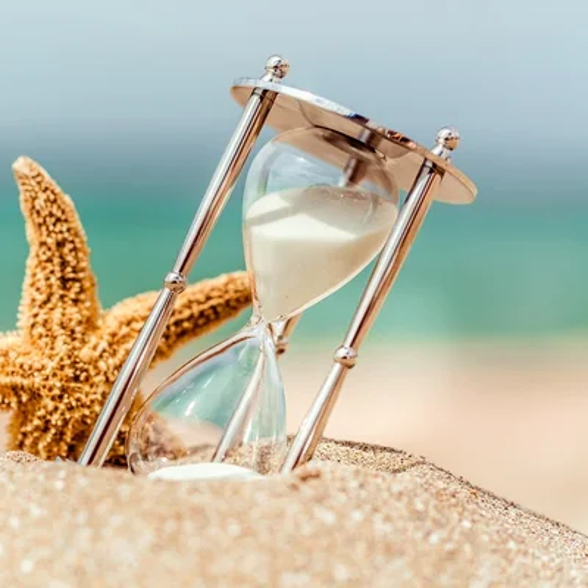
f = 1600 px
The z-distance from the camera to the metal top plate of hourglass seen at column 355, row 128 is 43.8 centimeters.
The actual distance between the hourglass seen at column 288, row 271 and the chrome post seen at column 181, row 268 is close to 3.5 centimeters.
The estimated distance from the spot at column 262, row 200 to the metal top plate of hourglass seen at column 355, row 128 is 3.3 centimeters.
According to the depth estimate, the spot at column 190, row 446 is 45.7 centimeters from the camera.
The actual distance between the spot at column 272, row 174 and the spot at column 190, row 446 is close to 8.1 centimeters.
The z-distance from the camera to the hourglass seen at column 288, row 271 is 44.3 centimeters.
